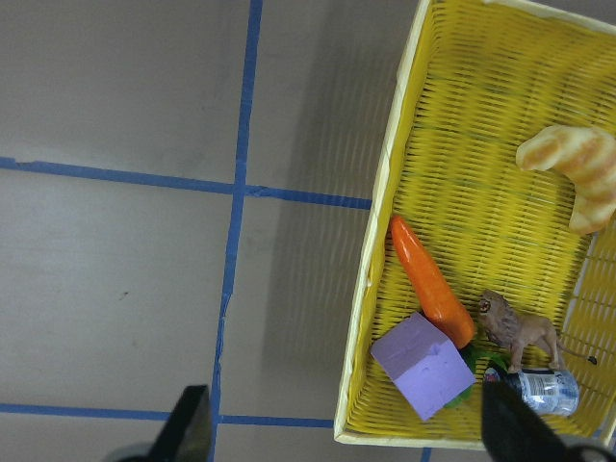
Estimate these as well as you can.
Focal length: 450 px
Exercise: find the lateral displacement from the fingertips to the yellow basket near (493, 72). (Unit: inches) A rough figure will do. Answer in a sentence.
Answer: I need to move sideways to line up with the yellow basket near (493, 72), and the move is 6 inches right.
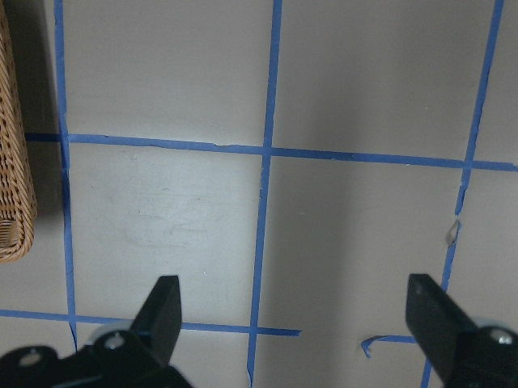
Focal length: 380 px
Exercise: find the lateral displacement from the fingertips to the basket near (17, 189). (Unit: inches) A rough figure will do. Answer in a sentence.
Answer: I need to move sideways to line up with the basket near (17, 189), and the move is 11 inches left.
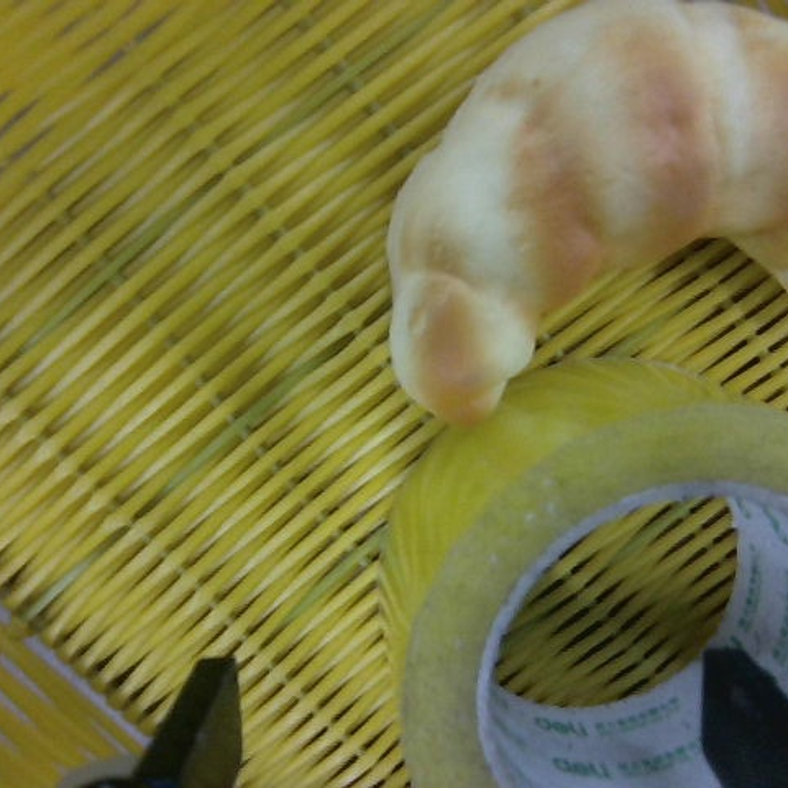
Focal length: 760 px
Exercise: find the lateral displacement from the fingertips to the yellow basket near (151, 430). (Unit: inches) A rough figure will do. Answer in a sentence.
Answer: I need to move sideways to line up with the yellow basket near (151, 430), and the move is 3 inches left.
